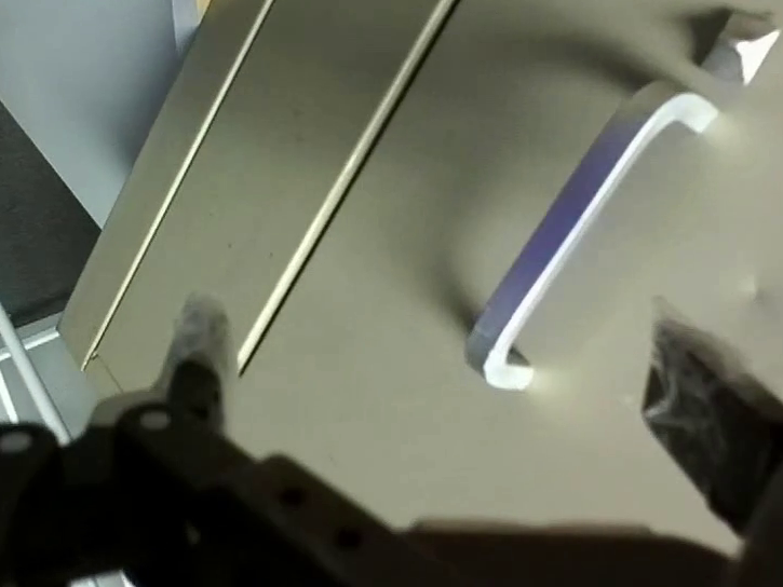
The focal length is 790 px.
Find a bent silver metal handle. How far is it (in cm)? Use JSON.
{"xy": [661, 107], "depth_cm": 20.1}
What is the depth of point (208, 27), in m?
0.369
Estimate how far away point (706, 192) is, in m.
0.210
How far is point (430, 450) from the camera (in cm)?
25.5
